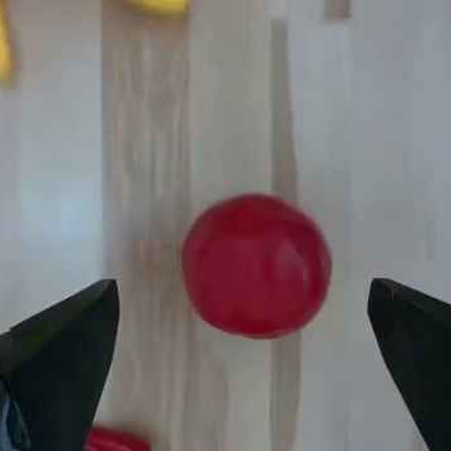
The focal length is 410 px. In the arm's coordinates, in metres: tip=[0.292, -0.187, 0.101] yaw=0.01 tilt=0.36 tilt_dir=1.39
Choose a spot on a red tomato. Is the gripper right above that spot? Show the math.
Red tomato: pixel (256, 264)
Spot straight below the gripper: (221, 276)
Offset right in the picture ≈ 0.015 m
Offset up in the picture ≈ 0.005 m
Picture right, in the arm's axes = (cos(yaw), sin(yaw)) = (cos(0.01), sin(0.01)) = (1.000, 0.010)
Picture up, in the arm's axes = (-sin(yaw), cos(yaw)) = (-0.010, 1.000)
Move = offset right × picture right + offset up × picture up = 0.015 × (1.000, 0.010) + 0.005 × (-0.010, 1.000) = (0.015, 0.005) m
Target = tip + move = (0.292, -0.187) + (0.015, 0.005) = (0.307, -0.182) m
Length of the move = √(0.015² + 0.005²) = 0.016 m
Lined up (within 0.02 m)? 0.016 < 0.02, so yes
